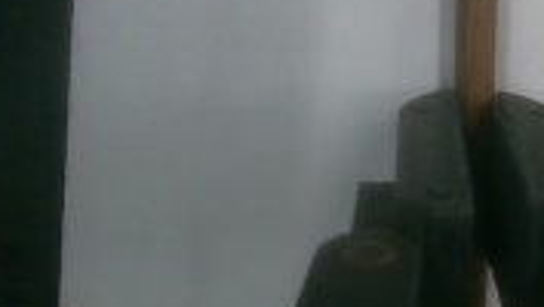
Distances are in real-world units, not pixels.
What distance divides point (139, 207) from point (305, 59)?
3.6cm

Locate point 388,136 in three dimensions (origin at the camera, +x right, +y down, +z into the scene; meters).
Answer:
(0.019, -0.003, 0.108)

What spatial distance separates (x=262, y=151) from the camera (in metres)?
0.111

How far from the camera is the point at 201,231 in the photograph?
4.56 inches

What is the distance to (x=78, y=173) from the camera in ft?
0.381

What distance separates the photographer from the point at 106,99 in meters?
0.113

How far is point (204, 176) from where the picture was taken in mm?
114

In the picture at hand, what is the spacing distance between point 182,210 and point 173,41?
0.090ft

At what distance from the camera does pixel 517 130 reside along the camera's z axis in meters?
0.080

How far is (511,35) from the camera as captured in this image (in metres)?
0.101

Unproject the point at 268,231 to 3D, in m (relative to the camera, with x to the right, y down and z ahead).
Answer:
(0.000, 0.013, 0.114)

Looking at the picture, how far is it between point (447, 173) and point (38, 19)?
0.136 meters

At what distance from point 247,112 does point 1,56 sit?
99 millimetres

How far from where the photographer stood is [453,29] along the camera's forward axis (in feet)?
0.336

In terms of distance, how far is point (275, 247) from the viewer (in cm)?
11.5

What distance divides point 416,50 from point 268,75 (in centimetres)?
2.4

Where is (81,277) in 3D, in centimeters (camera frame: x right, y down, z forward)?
(-3.0, 2.0, 12.0)
